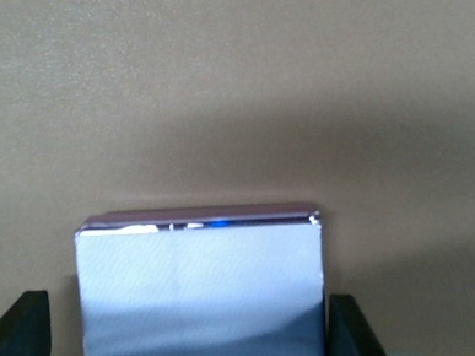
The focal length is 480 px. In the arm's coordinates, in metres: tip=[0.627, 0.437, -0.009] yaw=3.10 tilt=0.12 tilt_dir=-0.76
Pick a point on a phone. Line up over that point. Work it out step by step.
Phone: at (198, 309)
Where the gripper would land: (194, 306)
Error right in the picture ≈ 0.004 m
Error up in the picture ≈ 0.006 m
Picture right, in the arm's axes = (cos(yaw), sin(yaw)) = (cos(3.10), sin(3.10)) = (-0.999, 0.042)
Picture up, in the arm's axes = (-sin(yaw), cos(yaw)) = (-0.042, -0.999)
Move = error right × picture right + error up × picture up = 0.004 × (-0.999, 0.042) + 0.006 × (-0.042, -0.999) = (-0.004, -0.006) m
New position = tip + move = (0.627, 0.437) + (-0.004, -0.006) = (0.623, 0.431) m
Distance to move = √((-0.004)² + (-0.006)²) = 0.007 m
Lined up before moving (within 0.02 m)? 0.007 < 0.02, so yes
